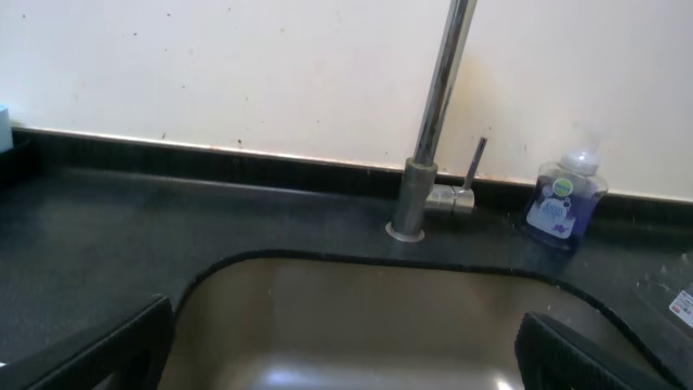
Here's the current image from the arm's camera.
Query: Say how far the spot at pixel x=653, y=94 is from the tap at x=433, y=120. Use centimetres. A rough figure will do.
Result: Somewhere around 34 centimetres.
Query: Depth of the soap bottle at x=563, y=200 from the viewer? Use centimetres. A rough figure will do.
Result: Estimated at 43 centimetres.
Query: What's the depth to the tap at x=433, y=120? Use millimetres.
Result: Somewhere near 366 millimetres.
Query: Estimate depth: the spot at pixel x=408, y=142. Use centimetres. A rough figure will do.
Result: 48 centimetres from the camera.
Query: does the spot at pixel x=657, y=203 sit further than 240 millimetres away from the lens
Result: Yes.
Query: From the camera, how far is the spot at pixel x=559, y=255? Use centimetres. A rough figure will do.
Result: I'd estimate 43 centimetres.
